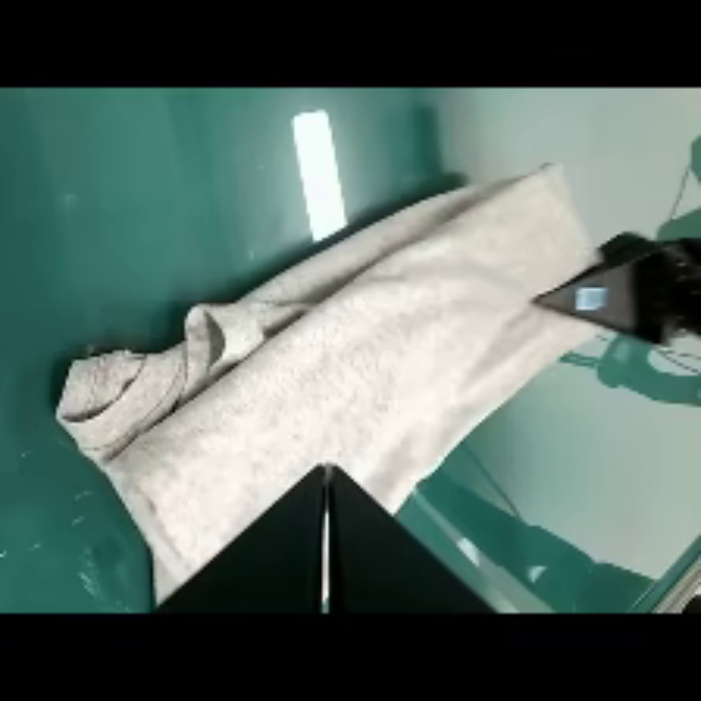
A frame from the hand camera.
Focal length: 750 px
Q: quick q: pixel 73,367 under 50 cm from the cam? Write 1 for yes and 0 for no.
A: 1
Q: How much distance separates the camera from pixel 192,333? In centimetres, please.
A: The depth is 33.7 cm.
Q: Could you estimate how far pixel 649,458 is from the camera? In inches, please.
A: 27.1 in from the camera.
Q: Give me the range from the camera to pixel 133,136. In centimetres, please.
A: 32.5 cm.
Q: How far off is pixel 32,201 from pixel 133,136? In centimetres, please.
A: Estimated: 5.3 cm.
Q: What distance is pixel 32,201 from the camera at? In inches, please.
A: It's about 11.9 in away.
